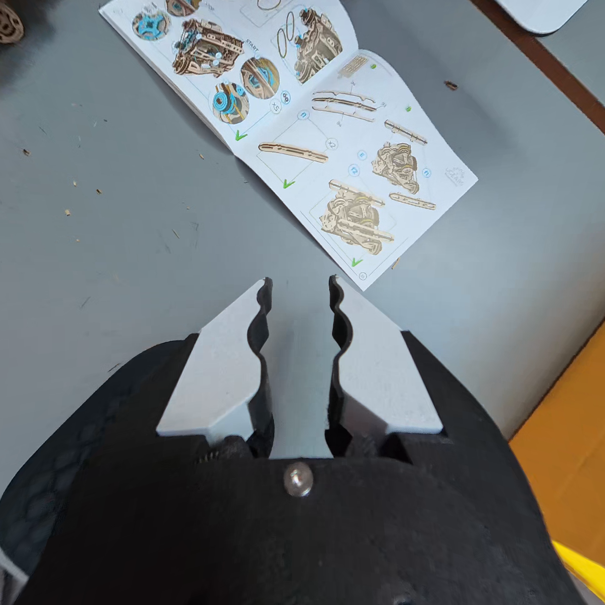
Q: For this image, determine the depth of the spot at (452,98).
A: 22.0 centimeters or so.
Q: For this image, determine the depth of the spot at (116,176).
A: 19.6 centimeters or so.
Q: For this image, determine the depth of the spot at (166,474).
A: 5.4 centimeters or so.
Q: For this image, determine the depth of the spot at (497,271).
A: 21.6 centimeters or so.
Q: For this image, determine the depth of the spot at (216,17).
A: 19.6 centimeters or so.
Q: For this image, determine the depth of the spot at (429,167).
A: 21.4 centimeters or so.
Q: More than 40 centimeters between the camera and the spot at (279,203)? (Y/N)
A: N
